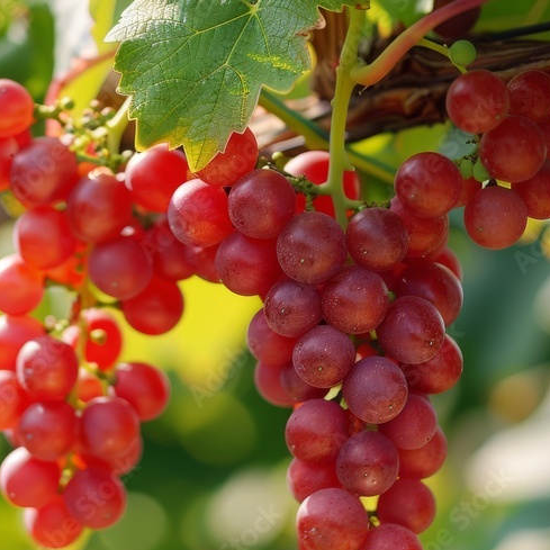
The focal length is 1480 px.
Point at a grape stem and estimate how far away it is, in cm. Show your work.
Pixel: (341, 113)
Opposite edges: (339, 223), (352, 9)
Size in the image = √((352 - 339)² + (223 - 9)²) = 214 px
Real size ≈ 5.4 cm
Distance from the camera = focal length · real size / size in the image = 1480 · 5.4 / 214 = 37.3 cm
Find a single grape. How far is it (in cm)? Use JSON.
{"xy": [331, 524], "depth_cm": 35.1}
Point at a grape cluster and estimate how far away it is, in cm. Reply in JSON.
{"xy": [341, 353], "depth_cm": 35.1}
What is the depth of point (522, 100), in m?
0.366
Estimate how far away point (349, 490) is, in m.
0.355
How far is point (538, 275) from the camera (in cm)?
74.2
